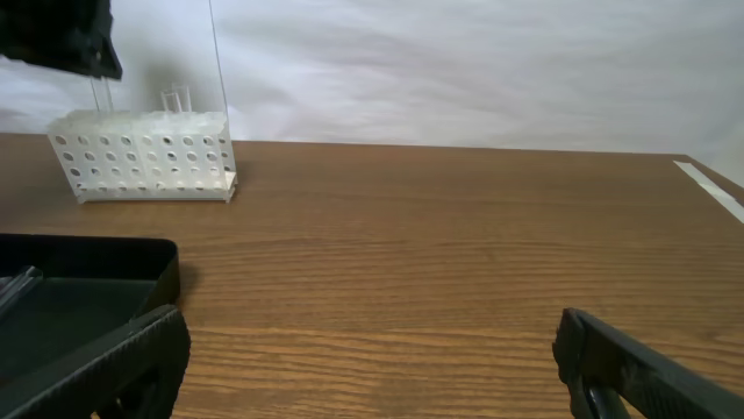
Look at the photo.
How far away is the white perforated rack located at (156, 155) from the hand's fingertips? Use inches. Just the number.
16.5
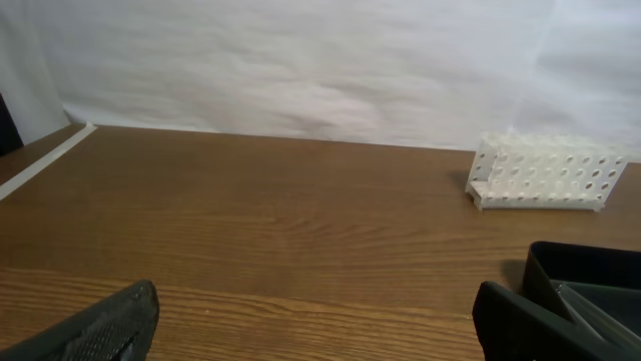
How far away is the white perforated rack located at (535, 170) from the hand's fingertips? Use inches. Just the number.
17.3
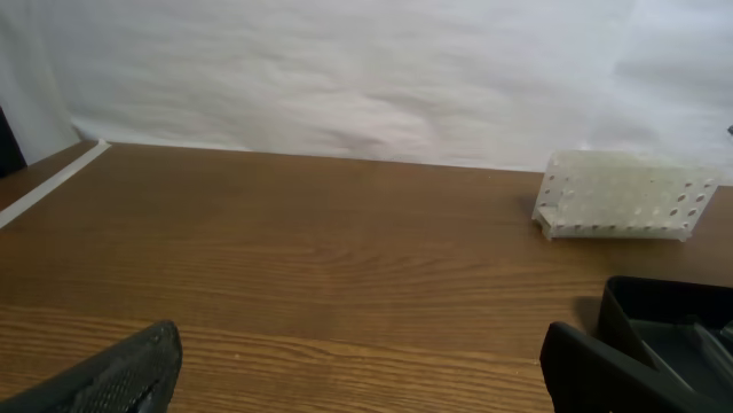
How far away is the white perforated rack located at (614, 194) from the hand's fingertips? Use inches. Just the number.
17.4
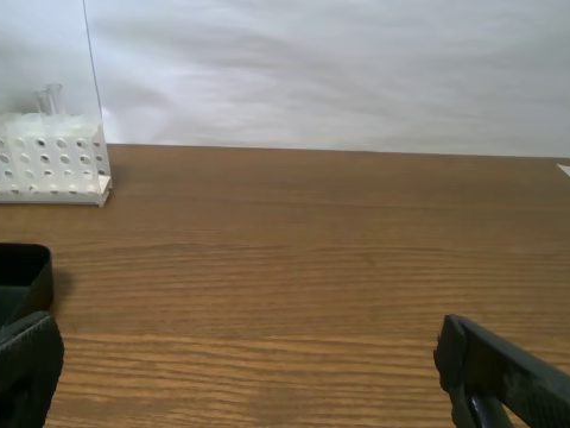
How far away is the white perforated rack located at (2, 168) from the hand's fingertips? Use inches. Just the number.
17.4
